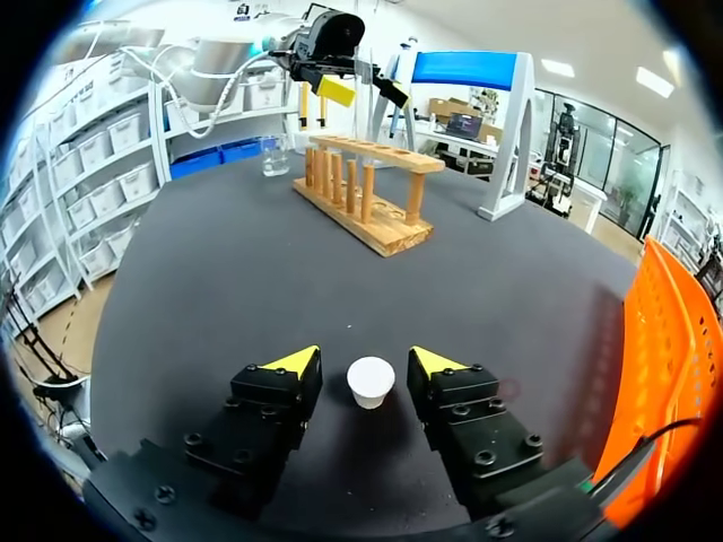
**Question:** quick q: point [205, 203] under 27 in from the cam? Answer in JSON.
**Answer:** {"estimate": true}

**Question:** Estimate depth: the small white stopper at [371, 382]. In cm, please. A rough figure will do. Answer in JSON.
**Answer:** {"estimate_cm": 10}

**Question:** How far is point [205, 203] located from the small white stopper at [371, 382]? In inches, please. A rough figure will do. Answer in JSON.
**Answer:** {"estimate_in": 16}

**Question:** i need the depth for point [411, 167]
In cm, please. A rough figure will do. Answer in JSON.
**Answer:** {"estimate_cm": 19}

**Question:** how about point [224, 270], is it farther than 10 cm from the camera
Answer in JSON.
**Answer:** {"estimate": true}

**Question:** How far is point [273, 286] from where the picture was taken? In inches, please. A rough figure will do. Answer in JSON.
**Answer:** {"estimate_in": 7}

